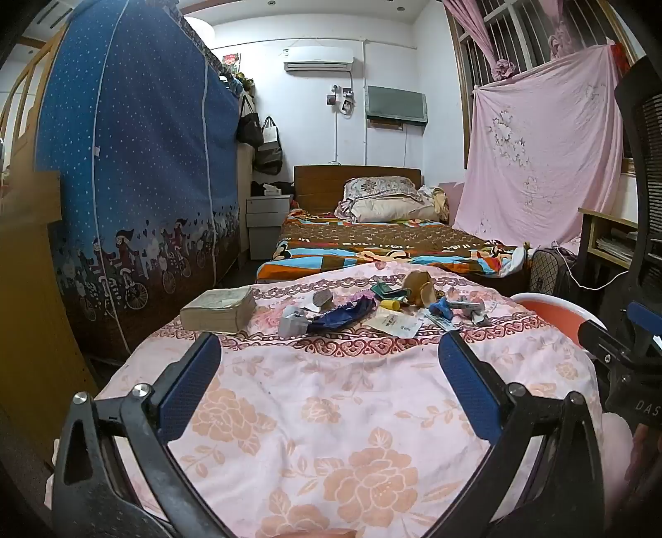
the spot at (301, 191) or the spot at (414, 242) farther away:
the spot at (301, 191)
the spot at (161, 300) or the spot at (418, 168) farther away:
the spot at (418, 168)
depth to the spot at (325, 162):
2.65m
the spot at (315, 81) depth:
2.36m
real distance the spot at (368, 104) to the spot at (315, 81):
0.67m
the spot at (368, 104) distance to camera:
2.41m
distance the spot at (325, 162) to the spot at (418, 168):
1.09m
